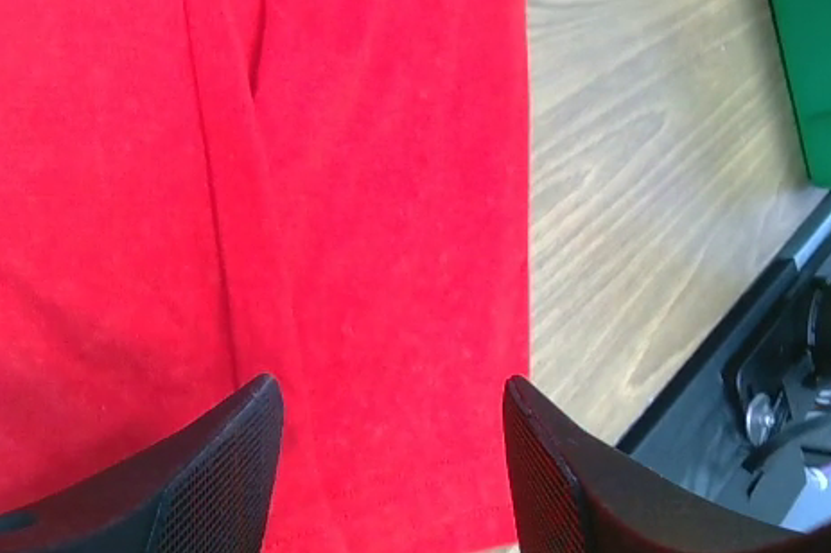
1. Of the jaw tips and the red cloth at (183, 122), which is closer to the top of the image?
the red cloth at (183, 122)
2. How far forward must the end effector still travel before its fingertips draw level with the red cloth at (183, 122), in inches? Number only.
2.8
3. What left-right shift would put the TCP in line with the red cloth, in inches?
2.1 to the left
